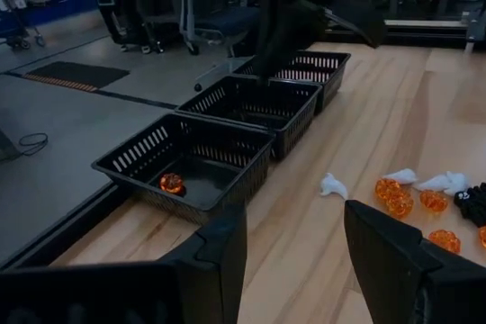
**Would lifting the white ghost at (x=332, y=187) straight up in the picture leave it on the right side of the image?**
Yes

**When adding a border on one side to centre the white ghost, which side is left without a border, left or right?**
Left

